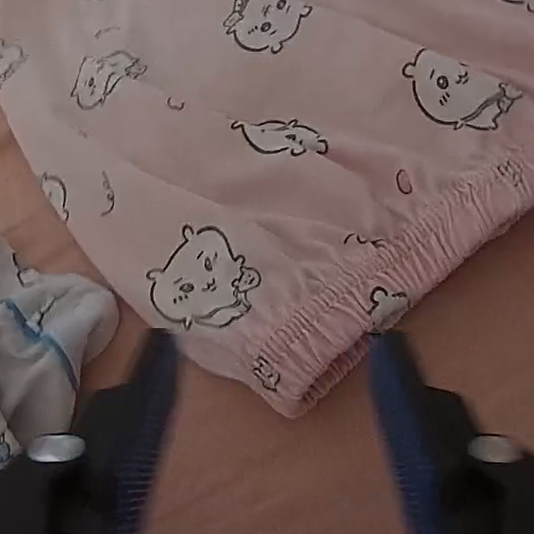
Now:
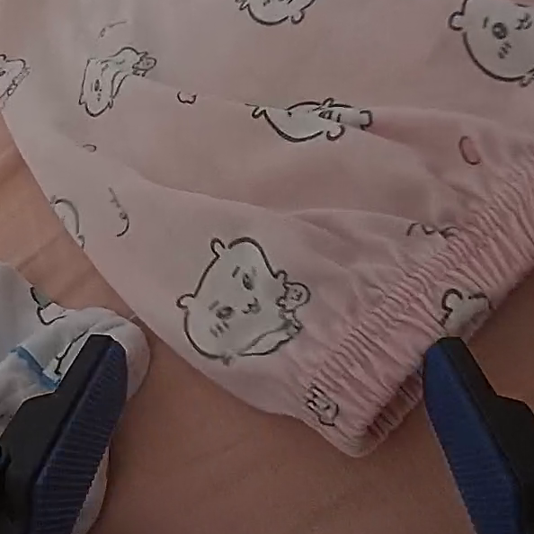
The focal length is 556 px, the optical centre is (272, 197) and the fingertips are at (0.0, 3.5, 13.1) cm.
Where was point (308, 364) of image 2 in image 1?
[256, 338]
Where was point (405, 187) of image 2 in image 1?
[349, 204]
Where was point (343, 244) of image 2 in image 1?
[293, 247]
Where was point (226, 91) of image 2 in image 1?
[210, 103]
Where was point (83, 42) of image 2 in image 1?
[79, 40]
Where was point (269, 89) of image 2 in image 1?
[246, 106]
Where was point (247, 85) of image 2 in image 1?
[228, 101]
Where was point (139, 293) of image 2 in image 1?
[114, 265]
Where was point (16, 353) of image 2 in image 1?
[4, 305]
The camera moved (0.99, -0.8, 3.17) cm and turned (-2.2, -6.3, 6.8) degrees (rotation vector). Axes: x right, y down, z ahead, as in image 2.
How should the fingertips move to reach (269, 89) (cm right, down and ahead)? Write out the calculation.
Same point in image 1: (246, 106)
Lens distortion: small
With the camera's turn undone = (246, 106) rotated by (2.2, 6.3, -6.8) degrees = (295, 84)
Disparity in x = 295 - 269 = 26 px
Pixels from centre = 295 - 272 = 23 px
Depth = (focal length × move right - pixels from centre × move ahead) / disparity = (556 × 0.99 - 23 × 3.17) / 26 = (550.44 - 72.91) / 26 = 477.53 / 26 = 18.4 cm
Right of the camera = (x - centre x) × depth / focal length = (269 - 272) × 18.4 / 556 = -0.1 cm
Down from the camera = (y - centre y) × depth / focal length = (89 - 197) × 18.4 / 556 = -3.6 cm
Offset = (right, down, depth) - fingertips = (-0.1, -3.6, 18.4) - (0.0, 3.5, 13.1) = (-0.1, -7.1, 5.3) cm
Would closing now pinch that exact spot? no
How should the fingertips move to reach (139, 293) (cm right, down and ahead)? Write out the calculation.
Same point in image 1: (114, 265)
Lens distortion: small
With the camera's turn undone = (114, 265) rotated by (2.2, 6.3, -6.8) degrees = (186, 256)
Disparity in x = 186 - 139 = 47 px
Pixels from centre = 186 - 272 = -86 px
Depth = (focal length × move right - pixels from centre × move ahead) / disparity = (556 × 0.99 - (-86) × 3.17) / 47 = (550.44 - (-272.62)) / 47 = 823.06 / 47 = 17.5 cm
Right of the camera = (x - centre x) × depth / focal length = (139 - 272) × 17.5 / 556 = -4.2 cm
Down from the camera = (y - centre y) × depth / focal length = (293 - 197) × 17.5 / 556 = 3.0 cm
Offset = (right, down, depth) - fingertips = (-4.2, 3.0, 17.5) - (0.0, 3.5, 13.1) = (-4.2, -0.5, 4.4) cm
Would closing now pinch that exact spot? no
